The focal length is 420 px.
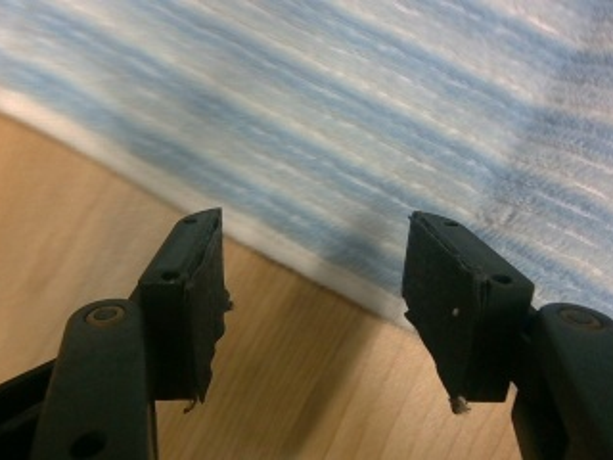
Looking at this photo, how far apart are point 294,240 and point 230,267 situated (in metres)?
0.02

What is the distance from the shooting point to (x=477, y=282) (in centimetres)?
7.3

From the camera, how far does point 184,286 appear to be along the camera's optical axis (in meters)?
0.07

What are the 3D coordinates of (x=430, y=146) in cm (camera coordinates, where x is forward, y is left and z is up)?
(12.7, -3.7, 2.5)

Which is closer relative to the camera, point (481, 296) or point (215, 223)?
point (481, 296)

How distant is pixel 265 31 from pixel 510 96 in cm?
7.5

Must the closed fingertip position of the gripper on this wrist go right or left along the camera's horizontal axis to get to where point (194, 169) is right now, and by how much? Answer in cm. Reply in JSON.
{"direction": "left", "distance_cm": 3.7}

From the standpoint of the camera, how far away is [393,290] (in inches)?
5.05

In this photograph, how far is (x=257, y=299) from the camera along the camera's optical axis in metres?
0.13

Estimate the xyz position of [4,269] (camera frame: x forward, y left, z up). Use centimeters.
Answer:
(12.8, 9.8, -1.3)

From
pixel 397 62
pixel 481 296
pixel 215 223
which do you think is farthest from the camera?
pixel 397 62

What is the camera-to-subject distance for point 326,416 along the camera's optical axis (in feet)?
0.42

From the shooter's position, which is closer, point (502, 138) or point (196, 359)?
point (196, 359)

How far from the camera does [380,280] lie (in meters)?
0.13

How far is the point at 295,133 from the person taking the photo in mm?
127

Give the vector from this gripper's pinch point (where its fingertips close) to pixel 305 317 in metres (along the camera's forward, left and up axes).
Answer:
(0.015, 0.002, -0.019)

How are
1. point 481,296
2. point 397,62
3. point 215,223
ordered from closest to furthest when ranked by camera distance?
point 481,296 < point 215,223 < point 397,62

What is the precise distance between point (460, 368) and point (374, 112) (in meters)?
0.08

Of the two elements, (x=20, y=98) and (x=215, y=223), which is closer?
(x=215, y=223)

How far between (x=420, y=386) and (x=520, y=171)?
71mm

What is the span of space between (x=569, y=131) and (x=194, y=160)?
11.2 centimetres

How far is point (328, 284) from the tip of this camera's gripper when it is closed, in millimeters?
18

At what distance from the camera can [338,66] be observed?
0.13 meters

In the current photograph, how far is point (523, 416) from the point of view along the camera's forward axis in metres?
0.07

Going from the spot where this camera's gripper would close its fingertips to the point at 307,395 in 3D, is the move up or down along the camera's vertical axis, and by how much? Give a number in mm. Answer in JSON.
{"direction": "down", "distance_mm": 44}

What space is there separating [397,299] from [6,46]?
14.7 cm

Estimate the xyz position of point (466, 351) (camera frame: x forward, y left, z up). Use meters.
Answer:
(0.076, -0.029, -0.022)
